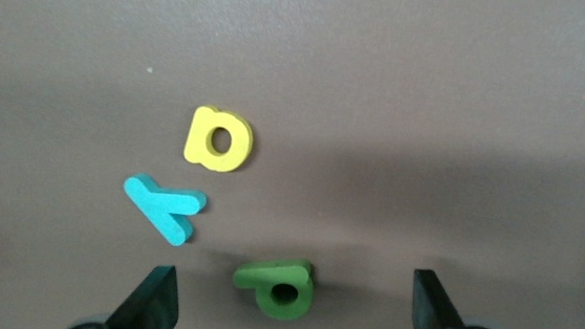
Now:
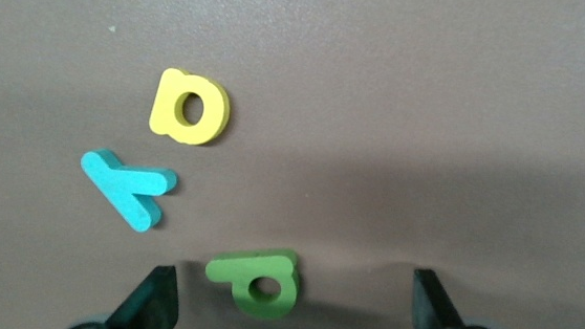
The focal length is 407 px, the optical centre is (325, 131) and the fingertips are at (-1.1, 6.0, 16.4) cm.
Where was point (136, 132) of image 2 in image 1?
[171, 159]
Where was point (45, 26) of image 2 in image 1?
[90, 67]
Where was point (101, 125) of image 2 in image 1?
[140, 153]
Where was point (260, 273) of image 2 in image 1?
[280, 281]
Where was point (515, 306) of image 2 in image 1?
[501, 288]
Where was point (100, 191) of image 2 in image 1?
[140, 211]
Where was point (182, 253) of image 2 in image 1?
[212, 263]
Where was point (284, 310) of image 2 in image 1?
[301, 312]
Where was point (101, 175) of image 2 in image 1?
[141, 197]
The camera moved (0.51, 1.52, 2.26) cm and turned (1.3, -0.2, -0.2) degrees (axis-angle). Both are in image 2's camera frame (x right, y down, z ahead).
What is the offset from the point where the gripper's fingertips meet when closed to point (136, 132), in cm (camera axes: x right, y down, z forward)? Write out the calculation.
Same point in image 1: (171, 159)
Lens distortion: small
With the camera's turn undone = (171, 159) rotated by (-1.3, 0.2, 0.2) degrees = (172, 168)
Parallax in x = 172 − 136 = 36 px
Pixels from centre = 172 − 325 = -153 px
Depth = (focal length × move right − pixels from centre × move ahead) / parallax = (407 × 0.51 − (-153) × 2.26) / 36 = (207.57 − (-345.78)) / 36 = 553.35 / 36 = 15.4 cm
Right of the camera = (x − centre x) × depth / focal length = (136 − 325) × 15.4 / 407 = -7.2 cm
Down from the camera = (y − centre y) × depth / focal length = (132 − 131) × 15.4 / 407 = 0.0 cm
Offset = (right, down, depth) − fingertips = (-7.2, 0.0, 15.4) − (-1.1, 6.0, 16.4) = (-6.1, -6.0, -1.0) cm
Would the fingertips close on that exact spot? no
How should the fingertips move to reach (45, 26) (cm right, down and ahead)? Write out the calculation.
Same point in image 1: (90, 67)
Lens distortion: small
With the camera's turn undone = (90, 67) rotated by (-1.3, 0.2, 0.2) degrees = (93, 76)
Parallax in y = 76 − 26 = 50 px
Pixels from centre = 76 − 131 = -55 px
Depth = (focal length × move down − pixels from centre × move ahead) / parallax = (407 × 1.52 − (-55) × 2.26) / 50 = (618.64 − (-124.3)) / 50 = 742.94 / 50 = 14.9 cm
Right of the camera ≈ -10.4 cm
Down from the camera ≈ -3.9 cm
Offset = (right, down, depth) − fingertips = (-10.4, -3.9, 14.9) − (-1.1, 6.0, 16.4) = (-9.3, -9.9, -1.5) cm
Would the fingertips close on that exact spot? no
